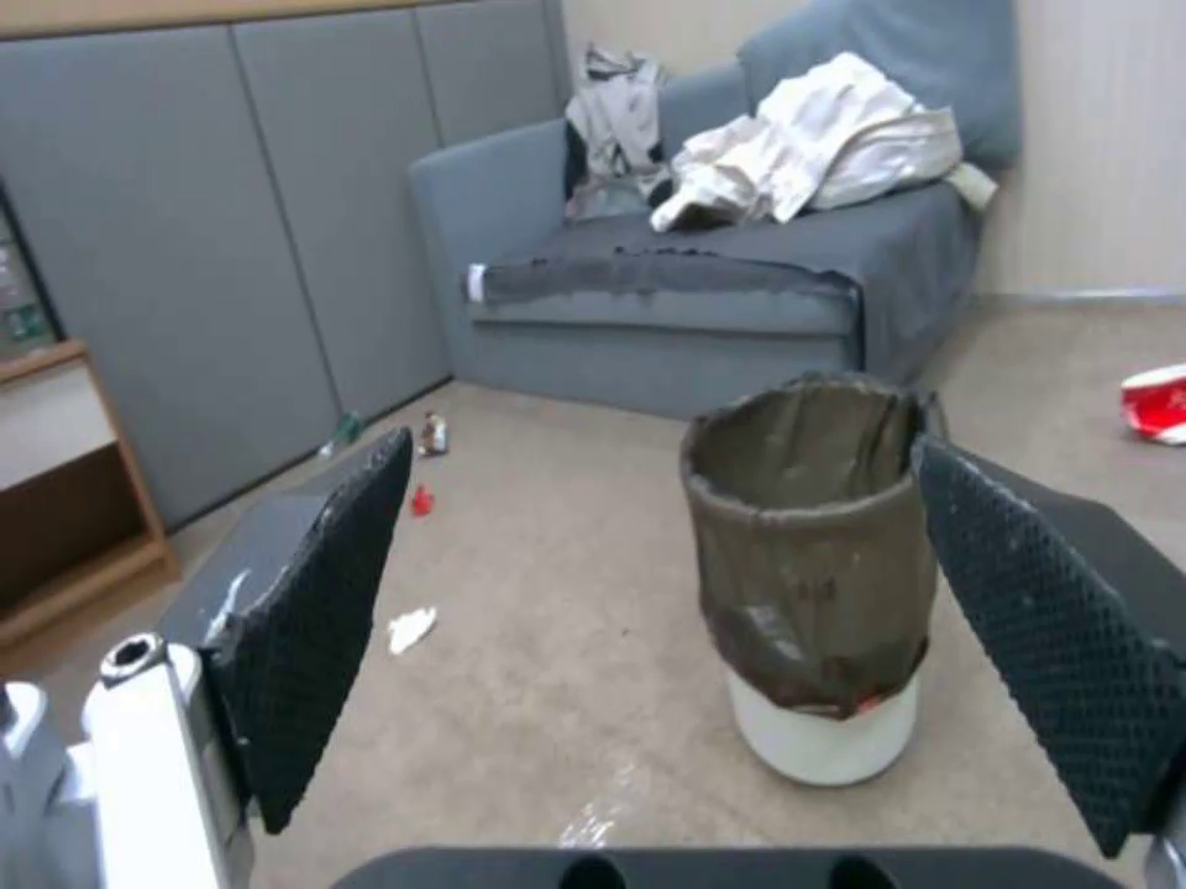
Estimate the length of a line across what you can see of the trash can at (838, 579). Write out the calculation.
True size ≈ 21.6 cm
Edges: (699, 575), (935, 582)
Size in the image = √((935 - 699)² + (582 - 575)²) = 236 px
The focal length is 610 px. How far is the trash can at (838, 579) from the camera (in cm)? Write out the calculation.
Distance from the camera = focal length × true size / size in the image = 610 × 21.6 / 236 = 55.8 cm
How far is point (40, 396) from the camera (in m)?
1.186
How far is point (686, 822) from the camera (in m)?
0.621
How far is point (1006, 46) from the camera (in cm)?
132.9
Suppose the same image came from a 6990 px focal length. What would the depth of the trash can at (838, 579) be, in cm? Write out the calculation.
Distance from the camera = focal length × true size / size in the image = 6990 × 21.6 / 236 = 639.8 cm
